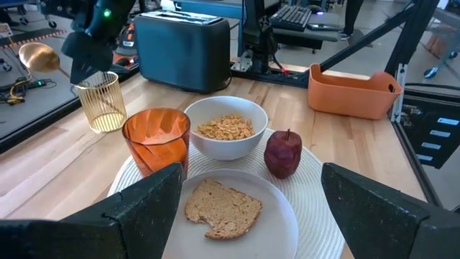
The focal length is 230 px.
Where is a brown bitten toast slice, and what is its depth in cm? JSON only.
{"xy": [219, 206], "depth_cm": 32.8}
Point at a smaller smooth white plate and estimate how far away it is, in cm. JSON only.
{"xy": [269, 242], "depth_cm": 29.7}
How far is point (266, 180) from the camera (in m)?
0.389
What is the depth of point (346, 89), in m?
0.522
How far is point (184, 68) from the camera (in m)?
0.598
